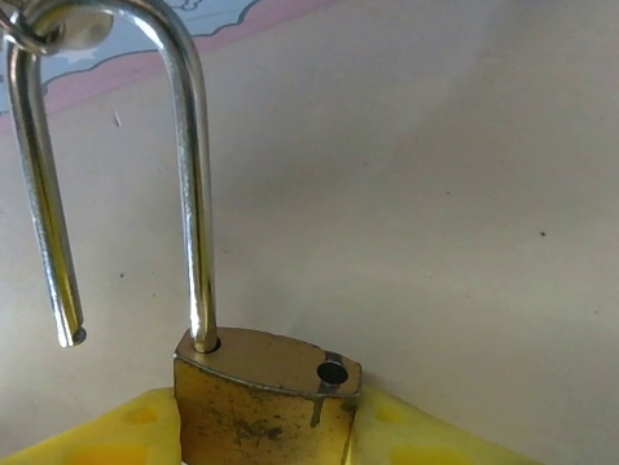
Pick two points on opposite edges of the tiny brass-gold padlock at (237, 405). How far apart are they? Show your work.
Actual size ≈ 2.8 cm
Endpoints: (175, 390), (349, 432)
Apparent size = sqrt((349 - 175)^2 + (432 - 390)^2) = 179 px
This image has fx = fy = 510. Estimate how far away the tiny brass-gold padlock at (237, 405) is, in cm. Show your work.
Distance from the camera = focal length * actual size / apparent size = 510 * 2.8 / 179 = 8.0 cm
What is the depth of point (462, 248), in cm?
8.2
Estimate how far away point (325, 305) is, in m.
0.093
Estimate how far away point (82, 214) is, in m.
0.115
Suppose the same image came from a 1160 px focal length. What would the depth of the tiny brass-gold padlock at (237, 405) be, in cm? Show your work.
Distance from the camera = focal length * actual size / apparent size = 1160 * 2.8 / 179 = 18.1 cm
